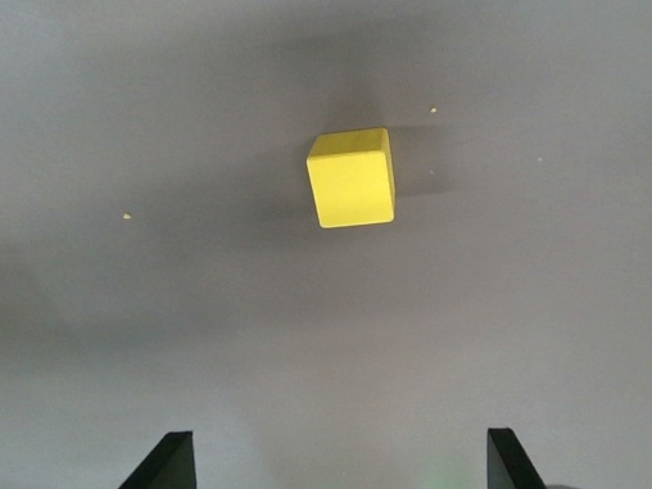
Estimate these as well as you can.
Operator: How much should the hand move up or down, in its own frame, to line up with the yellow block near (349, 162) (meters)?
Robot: You'd move 0.101 meters up.
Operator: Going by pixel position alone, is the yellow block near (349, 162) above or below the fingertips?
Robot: The yellow block near (349, 162) appears above the fingertips in the shot.
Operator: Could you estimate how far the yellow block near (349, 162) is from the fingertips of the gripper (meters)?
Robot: 0.185 meters from the fingertips.
